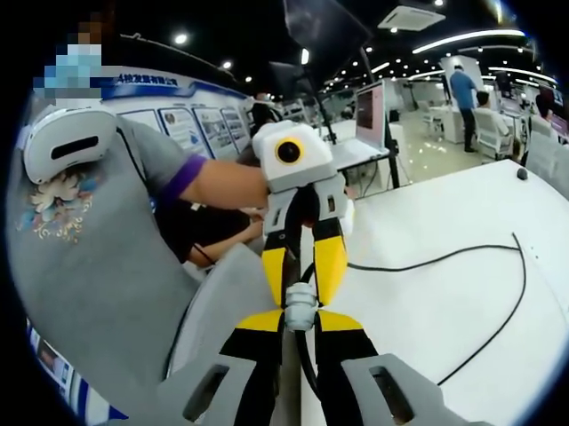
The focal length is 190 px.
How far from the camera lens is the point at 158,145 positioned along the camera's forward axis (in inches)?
10.68

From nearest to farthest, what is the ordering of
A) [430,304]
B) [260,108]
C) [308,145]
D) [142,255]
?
[308,145] < [142,255] < [430,304] < [260,108]

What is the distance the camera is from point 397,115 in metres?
4.11

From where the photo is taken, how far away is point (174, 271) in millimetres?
261

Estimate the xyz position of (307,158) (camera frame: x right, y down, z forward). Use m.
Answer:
(0.014, -0.064, 0.181)

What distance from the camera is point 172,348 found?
0.592 feet

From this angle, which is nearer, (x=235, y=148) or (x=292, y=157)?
(x=292, y=157)

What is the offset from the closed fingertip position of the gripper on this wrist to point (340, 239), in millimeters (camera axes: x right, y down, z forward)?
(31, -49, 12)

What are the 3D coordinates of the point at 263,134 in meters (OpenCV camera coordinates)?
(-0.033, -0.096, 0.188)

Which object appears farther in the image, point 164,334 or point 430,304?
point 430,304

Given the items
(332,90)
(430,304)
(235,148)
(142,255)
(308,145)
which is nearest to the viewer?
(308,145)

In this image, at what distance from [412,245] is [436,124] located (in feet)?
14.17

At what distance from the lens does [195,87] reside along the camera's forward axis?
6.435 feet

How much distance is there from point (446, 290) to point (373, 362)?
34.3 centimetres

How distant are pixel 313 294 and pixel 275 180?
13.2 centimetres

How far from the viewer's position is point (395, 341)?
0.761 feet

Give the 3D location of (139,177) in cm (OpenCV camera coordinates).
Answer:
(-25.3, -7.5, 22.6)

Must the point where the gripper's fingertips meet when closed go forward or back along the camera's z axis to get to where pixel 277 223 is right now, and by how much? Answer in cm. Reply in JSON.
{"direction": "forward", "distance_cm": 5.3}

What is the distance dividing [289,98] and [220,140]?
1.81 metres

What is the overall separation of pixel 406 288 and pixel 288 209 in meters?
0.29

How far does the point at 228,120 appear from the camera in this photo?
293.9 centimetres

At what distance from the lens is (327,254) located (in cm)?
13.2

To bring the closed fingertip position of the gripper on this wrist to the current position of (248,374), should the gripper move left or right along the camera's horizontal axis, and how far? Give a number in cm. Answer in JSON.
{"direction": "left", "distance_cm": 2.0}

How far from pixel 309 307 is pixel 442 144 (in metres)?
4.47

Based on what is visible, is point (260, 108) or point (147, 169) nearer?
point (147, 169)

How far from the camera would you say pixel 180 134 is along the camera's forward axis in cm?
169.8

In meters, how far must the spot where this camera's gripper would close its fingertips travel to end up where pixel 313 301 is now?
0.02
